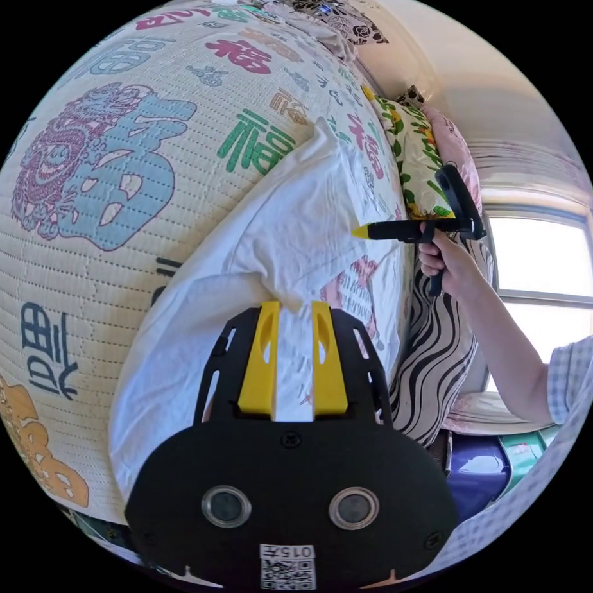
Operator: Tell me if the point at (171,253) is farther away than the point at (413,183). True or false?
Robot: false
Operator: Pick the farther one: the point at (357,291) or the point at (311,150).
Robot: Looks like the point at (357,291).
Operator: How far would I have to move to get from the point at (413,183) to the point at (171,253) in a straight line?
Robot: My estimate is 35.9 inches.
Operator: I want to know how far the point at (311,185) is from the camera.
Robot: Around 7.9 inches.
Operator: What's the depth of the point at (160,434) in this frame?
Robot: Roughly 3.5 inches from the viewpoint.
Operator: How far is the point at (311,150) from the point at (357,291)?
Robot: approx 8.7 inches
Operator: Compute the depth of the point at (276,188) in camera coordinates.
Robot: The point at (276,188) sits about 6.4 inches away.
